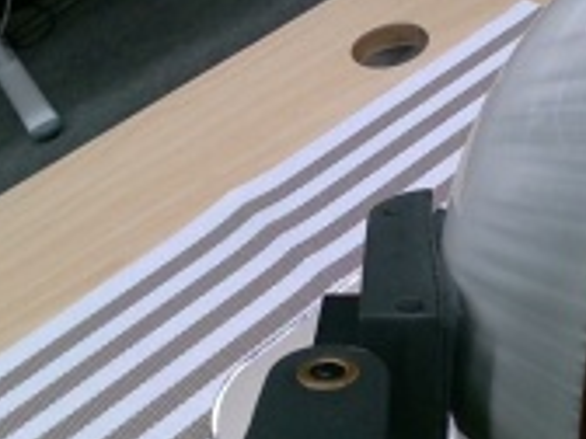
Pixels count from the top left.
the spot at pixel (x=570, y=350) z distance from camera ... 6.3 cm
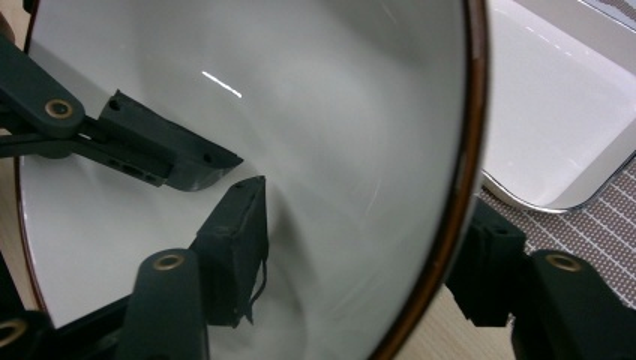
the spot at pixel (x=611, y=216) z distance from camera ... 17.4 cm
